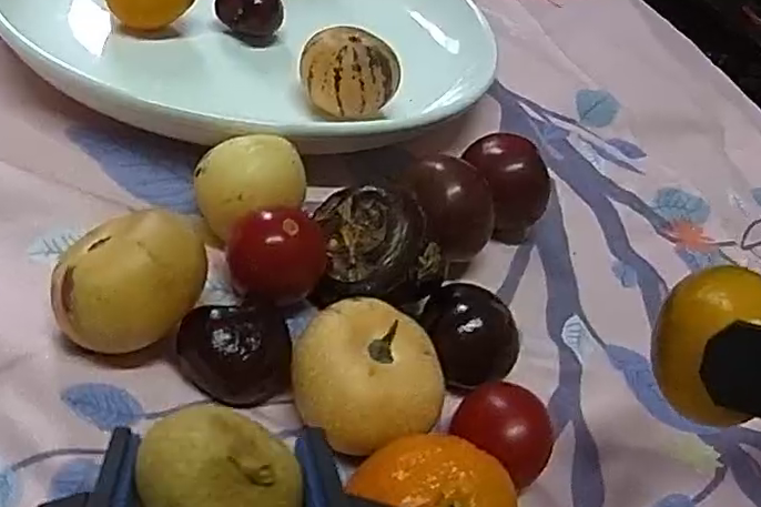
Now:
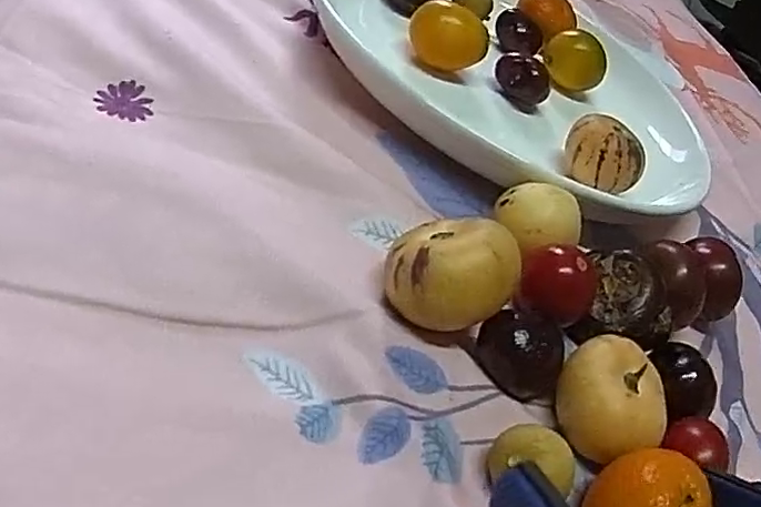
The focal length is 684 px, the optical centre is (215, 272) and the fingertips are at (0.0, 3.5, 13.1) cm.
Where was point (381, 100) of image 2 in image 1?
[64, 91]
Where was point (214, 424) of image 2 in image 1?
out of view
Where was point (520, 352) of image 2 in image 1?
[220, 356]
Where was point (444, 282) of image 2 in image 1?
[94, 304]
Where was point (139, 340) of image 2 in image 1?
out of view
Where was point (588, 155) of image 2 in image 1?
[322, 80]
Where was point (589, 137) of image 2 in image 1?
[319, 57]
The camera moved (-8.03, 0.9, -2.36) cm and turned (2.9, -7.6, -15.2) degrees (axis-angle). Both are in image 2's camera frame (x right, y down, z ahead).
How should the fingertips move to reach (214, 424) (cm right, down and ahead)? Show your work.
Same point in image 1: out of view, so can't triangulate
Estimated depth ≈ 18.4 cm
Right of the camera = (x − centre x) × depth / focal length = (214 − 215) × 18.4 / 684 = 0.0 cm
Down from the camera = (y − centre y) × depth / focal length = (424 − 272) × 18.4 / 684 = 4.1 cm
From the fingertips = (right, down, depth) − fingertips = (0.0, 4.1, 18.4) − (0.0, 3.5, 13.1) = (0.0, 0.6, 5.3) cm
Is that point where the fingertips would close? no
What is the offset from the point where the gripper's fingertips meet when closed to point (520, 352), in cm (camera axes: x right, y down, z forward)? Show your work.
Same point in image 1: (220, 356)
Lens distortion: too large to triangulate
Estimated depth ≈ 20.5 cm
Right of the camera ≈ 9.9 cm
Down from the camera ≈ 2.6 cm
From the fingertips = (right, down, depth) − fingertips = (9.9, 2.6, 20.5) − (0.0, 3.5, 13.1) = (9.9, -0.9, 7.4) cm
Is that point where the fingertips would close? no
